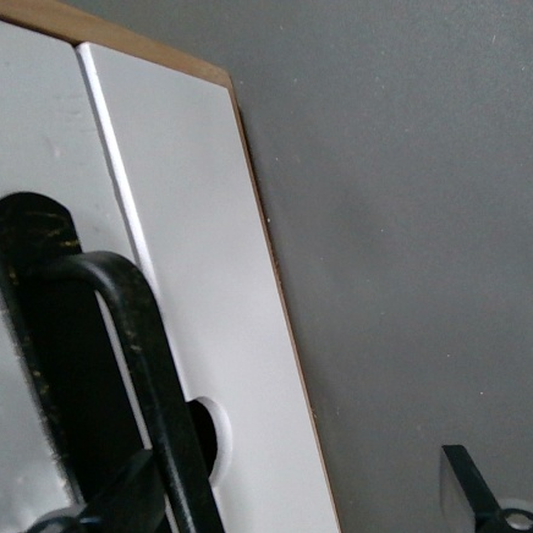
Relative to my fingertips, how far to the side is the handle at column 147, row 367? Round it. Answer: left 0.04 m
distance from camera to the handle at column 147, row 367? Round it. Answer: approximately 0.13 m
